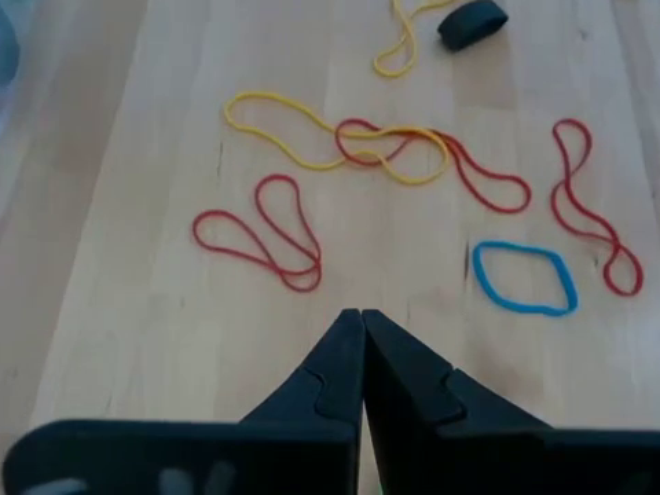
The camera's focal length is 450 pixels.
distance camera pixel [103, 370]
23.3 centimeters.

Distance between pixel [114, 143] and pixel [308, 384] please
27.0 centimeters.

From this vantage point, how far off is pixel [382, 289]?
27.1 centimeters.

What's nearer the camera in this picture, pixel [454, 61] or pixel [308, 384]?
Pixel [308, 384].

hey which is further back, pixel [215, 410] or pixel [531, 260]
Pixel [531, 260].

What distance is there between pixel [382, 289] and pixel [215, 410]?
11.8 centimeters.

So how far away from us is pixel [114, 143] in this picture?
28.2 centimeters.

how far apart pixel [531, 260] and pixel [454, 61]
16.3 centimeters.

